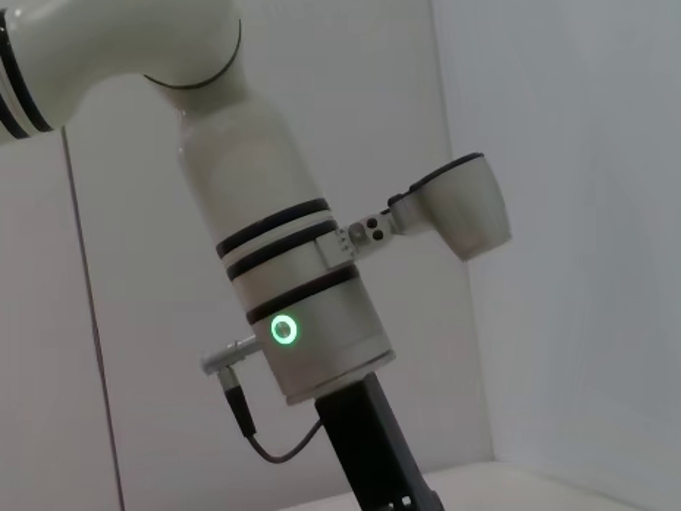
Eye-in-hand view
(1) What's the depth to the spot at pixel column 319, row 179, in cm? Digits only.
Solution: 93.3
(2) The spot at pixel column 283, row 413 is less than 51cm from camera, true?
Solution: no
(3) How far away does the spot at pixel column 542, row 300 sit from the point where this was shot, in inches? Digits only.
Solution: 33.4
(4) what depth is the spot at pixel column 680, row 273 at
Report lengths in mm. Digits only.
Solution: 688
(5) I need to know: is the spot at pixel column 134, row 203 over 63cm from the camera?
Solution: yes
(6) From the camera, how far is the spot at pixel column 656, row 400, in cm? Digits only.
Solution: 72.8
